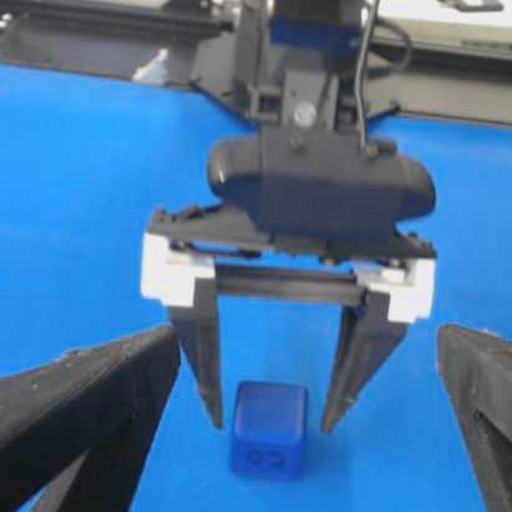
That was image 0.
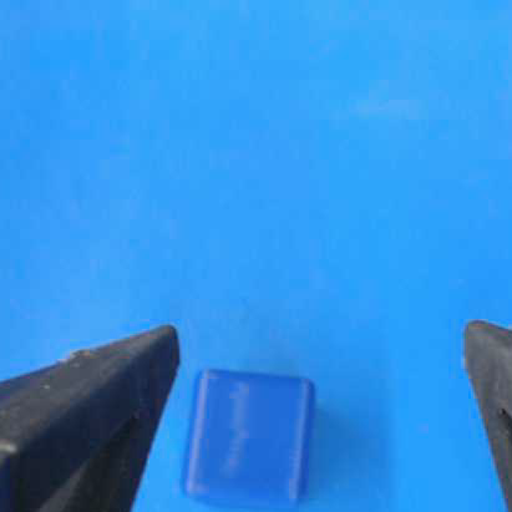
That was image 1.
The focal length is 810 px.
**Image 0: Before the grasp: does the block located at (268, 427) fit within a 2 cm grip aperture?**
No.

